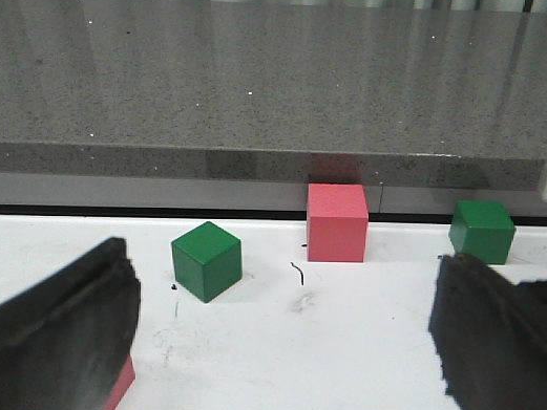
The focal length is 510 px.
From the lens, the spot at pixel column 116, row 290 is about 10.0cm away.
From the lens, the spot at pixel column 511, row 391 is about 8.6cm away.
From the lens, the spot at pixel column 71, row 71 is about 71.8cm away.
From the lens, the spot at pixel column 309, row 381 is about 43.0cm away.
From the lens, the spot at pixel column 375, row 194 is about 58.5cm away.
